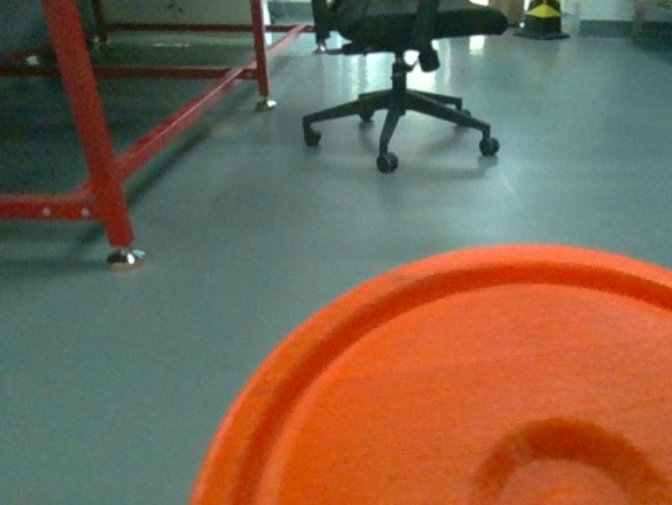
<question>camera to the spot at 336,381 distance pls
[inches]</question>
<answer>Depth: 4.0 in.</answer>
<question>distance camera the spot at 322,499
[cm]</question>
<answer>Approximately 8.9 cm.</answer>
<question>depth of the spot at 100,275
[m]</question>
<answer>I'd say 1.454 m.</answer>
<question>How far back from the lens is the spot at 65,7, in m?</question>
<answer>About 1.262 m from the camera.</answer>
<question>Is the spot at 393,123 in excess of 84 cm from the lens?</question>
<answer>yep</answer>
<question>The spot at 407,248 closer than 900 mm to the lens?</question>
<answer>nope</answer>
